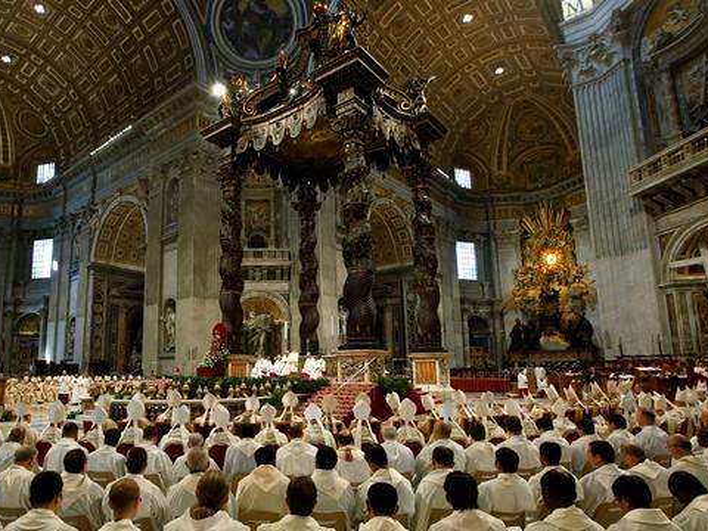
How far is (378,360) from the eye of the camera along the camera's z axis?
8.39 metres

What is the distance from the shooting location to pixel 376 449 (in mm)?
3093

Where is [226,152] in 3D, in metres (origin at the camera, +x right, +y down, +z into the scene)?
(-2.61, -2.30, 10.44)

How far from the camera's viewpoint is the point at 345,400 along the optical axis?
25.9 ft

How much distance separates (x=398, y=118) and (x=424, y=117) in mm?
562

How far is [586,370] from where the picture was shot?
11.7 m

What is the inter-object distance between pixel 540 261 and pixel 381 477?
2354 cm

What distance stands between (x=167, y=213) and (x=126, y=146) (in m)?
4.54

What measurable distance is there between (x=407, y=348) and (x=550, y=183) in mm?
11765

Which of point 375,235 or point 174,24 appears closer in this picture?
point 174,24

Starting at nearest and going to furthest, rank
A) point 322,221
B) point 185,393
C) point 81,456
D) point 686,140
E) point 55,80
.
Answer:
point 81,456 < point 185,393 < point 686,140 < point 322,221 < point 55,80

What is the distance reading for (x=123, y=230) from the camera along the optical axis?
22.0 meters

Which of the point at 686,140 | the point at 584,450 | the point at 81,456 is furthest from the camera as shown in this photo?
the point at 686,140

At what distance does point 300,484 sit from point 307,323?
9.12 meters

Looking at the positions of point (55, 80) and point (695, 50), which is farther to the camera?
point (55, 80)

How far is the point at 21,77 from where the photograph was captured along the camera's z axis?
22.8 metres

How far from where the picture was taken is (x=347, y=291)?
836 cm

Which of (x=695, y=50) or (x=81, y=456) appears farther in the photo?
(x=695, y=50)

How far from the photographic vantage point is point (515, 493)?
2902 millimetres

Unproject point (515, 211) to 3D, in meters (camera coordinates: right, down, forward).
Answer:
(8.53, -2.85, 27.80)

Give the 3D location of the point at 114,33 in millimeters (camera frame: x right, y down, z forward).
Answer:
(-9402, -9101, 19818)

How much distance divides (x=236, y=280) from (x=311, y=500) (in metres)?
8.19

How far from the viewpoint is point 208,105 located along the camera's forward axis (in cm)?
1826
